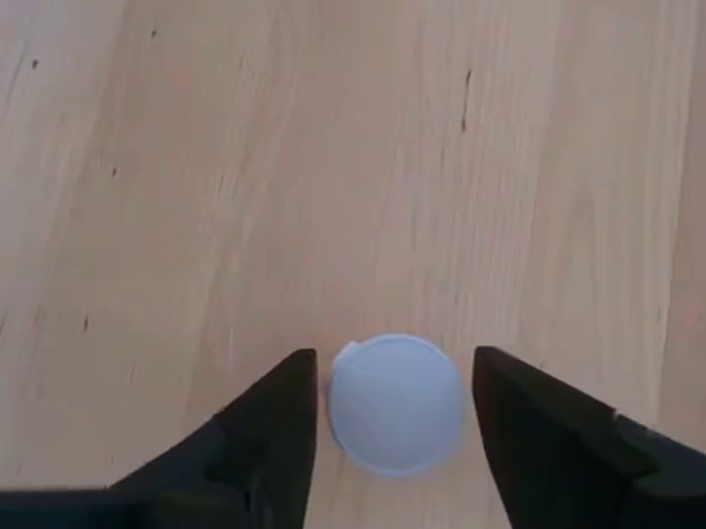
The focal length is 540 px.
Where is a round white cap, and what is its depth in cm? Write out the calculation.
Position in the image: (392, 403)
Opposite edges: (395, 334), (395, 475)
Span in pixels = 475 - 334 = 141 px
Physical span: about 2.8 cm
Depth = focal length * physical span / span in pixels = 540 * 2.8 / 141 = 10.7 cm
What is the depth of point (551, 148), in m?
0.173
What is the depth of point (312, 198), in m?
0.167
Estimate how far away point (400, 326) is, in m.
0.163
